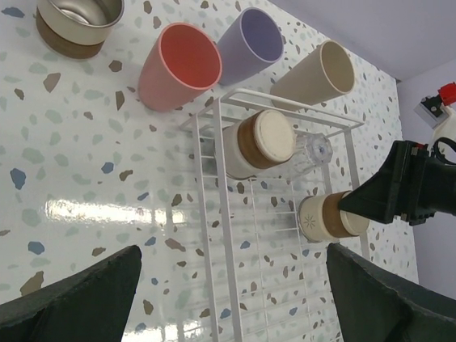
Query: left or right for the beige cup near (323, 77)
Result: Looks like right.
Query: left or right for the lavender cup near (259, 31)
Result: Looks like right.
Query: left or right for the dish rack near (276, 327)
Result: Looks like right.
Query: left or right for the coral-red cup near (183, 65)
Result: Looks like left.
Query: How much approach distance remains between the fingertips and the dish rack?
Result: Approximately 9.6 centimeters.
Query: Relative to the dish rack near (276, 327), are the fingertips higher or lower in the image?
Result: The fingertips are higher in the image.
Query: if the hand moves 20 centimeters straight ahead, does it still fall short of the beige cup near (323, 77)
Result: yes
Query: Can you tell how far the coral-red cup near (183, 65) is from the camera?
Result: It's about 39.7 centimeters away.
